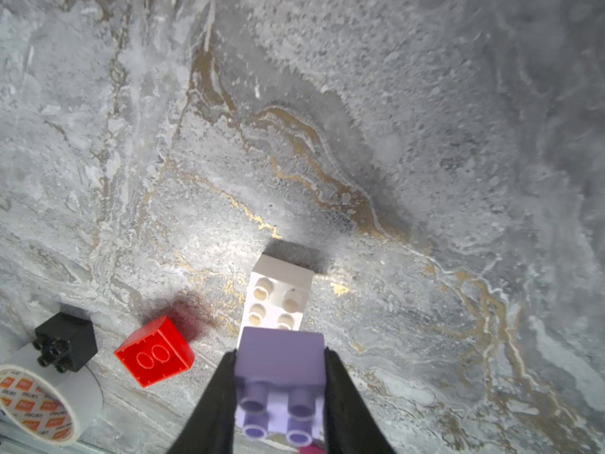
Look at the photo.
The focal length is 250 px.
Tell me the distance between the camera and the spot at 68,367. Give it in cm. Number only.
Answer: 18.0
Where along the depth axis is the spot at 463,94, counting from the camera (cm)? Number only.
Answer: 10.9
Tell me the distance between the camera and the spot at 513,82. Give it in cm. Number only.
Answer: 10.6
